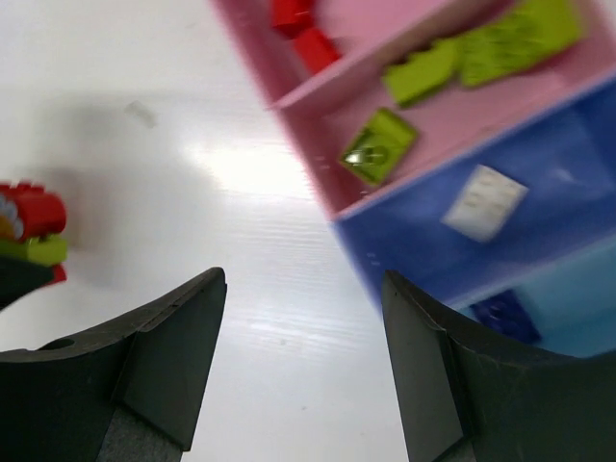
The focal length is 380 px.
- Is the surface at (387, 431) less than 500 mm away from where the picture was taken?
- yes
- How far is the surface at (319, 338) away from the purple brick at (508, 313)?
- about 146 mm
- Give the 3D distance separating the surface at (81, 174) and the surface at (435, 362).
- about 364 mm
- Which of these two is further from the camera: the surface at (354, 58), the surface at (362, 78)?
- the surface at (362, 78)
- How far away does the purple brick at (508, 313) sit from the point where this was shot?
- about 264 mm
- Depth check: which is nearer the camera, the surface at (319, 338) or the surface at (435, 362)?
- the surface at (435, 362)
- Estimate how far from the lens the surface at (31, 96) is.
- about 342 mm
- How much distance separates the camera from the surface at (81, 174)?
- about 342 mm
